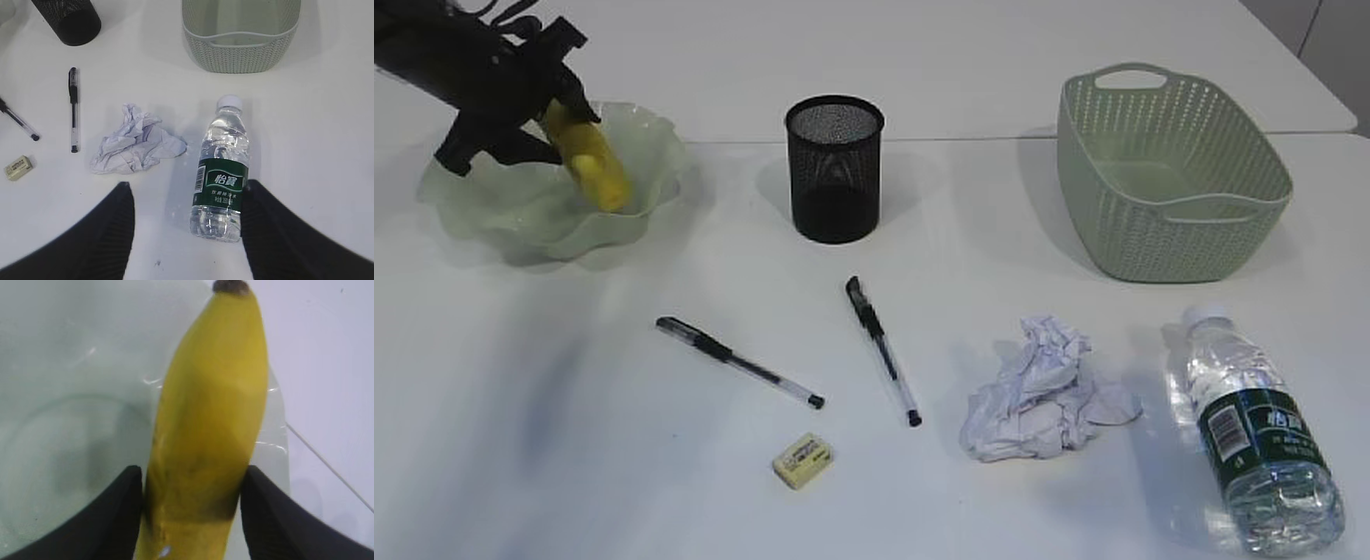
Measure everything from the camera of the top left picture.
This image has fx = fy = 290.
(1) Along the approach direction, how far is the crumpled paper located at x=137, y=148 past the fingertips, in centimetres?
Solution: 23.3 cm
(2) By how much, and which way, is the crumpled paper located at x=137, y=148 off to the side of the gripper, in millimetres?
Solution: 59 mm to the left
